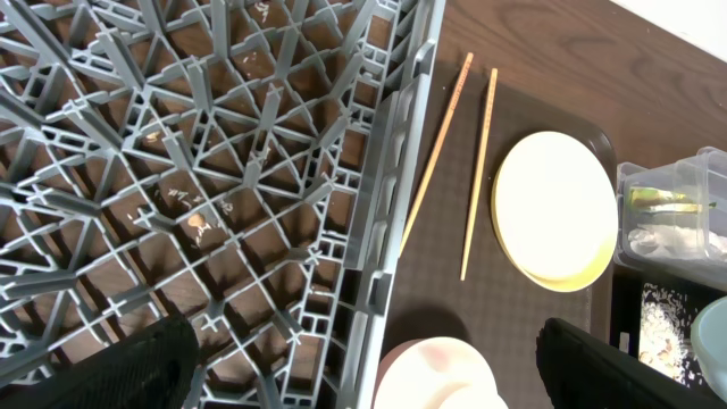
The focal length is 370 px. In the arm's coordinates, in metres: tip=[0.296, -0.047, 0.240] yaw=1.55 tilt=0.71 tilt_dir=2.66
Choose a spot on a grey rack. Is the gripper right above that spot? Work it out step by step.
Grey rack: pixel (109, 155)
Spot straight below the gripper: (264, 286)
Offset right in the picture: about -0.124 m
Offset up in the picture: about 0.100 m
Picture right, in the arm's axes = (cos(yaw), sin(yaw)) = (cos(1.55), sin(1.55)) = (0.021, 1.000)
Picture up, in the arm's axes = (-sin(yaw), cos(yaw)) = (-1.000, 0.021)
Move = offset right * picture right + offset up * picture up = -0.124 * (0.021, 1.000) + 0.100 * (-1.000, 0.021) = (-0.103, -0.122) m
Target = tip + move = (0.296, -0.047) + (-0.103, -0.122) = (0.193, -0.169) m
Distance to move = sqrt((-0.103)^2 + (-0.122)^2) = 0.160 m
Lined up (within 0.02 m)? 0.160 >= 0.02, so no
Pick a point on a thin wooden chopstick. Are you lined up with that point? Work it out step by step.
Thin wooden chopstick: pixel (493, 75)
Spot straight below the gripper: (264, 286)
Offset right in the picture: about 0.236 m
Offset up in the picture: about 0.234 m
Picture right, in the arm's axes = (cos(yaw), sin(yaw)) = (cos(1.55), sin(1.55)) = (0.021, 1.000)
Picture up, in the arm's axes = (-sin(yaw), cos(yaw)) = (-1.000, 0.021)
Move = offset right * picture right + offset up * picture up = 0.236 * (0.021, 1.000) + 0.234 * (-1.000, 0.021) = (-0.229, 0.241) m
Target = tip + move = (0.296, -0.047) + (-0.229, 0.241) = (0.067, 0.194) m
Distance to move = sqrt((-0.229)^2 + 0.241^2) = 0.332 m
Lined up (within 0.02 m)? 0.332 >= 0.02, so no
